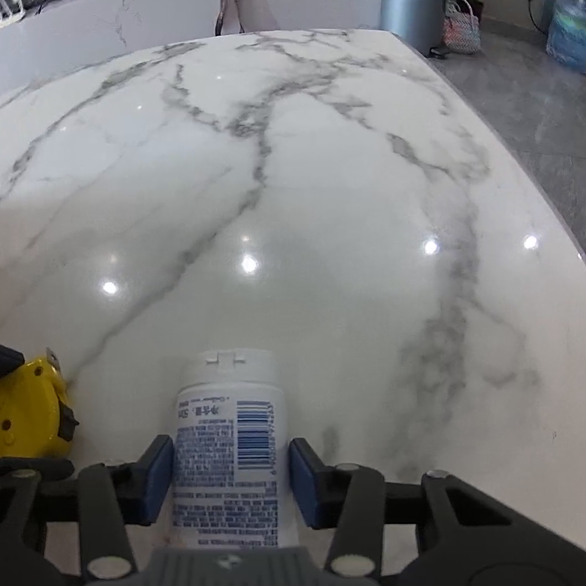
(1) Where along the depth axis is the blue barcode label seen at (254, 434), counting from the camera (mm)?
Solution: around 132 mm
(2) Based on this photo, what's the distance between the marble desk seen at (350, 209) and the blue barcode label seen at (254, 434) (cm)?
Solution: around 16 cm
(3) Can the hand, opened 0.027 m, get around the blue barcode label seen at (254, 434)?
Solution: yep
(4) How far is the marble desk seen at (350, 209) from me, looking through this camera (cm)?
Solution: around 23 cm
